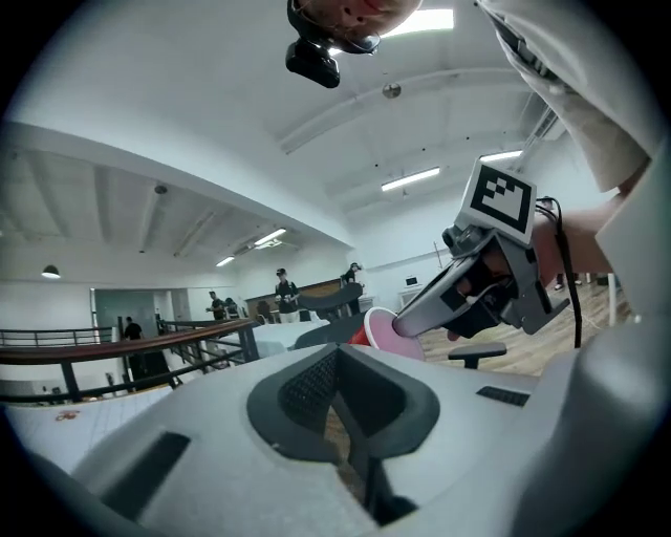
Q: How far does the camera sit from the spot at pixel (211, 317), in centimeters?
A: Somewhere near 483.5 cm.
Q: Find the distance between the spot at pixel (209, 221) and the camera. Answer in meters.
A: Roughly 3.408 m.
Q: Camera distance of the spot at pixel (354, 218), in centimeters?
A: Around 460.6 cm.
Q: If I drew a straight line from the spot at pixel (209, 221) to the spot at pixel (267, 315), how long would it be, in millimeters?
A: It comes to 3738 mm.
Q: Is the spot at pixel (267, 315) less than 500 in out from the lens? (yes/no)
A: yes
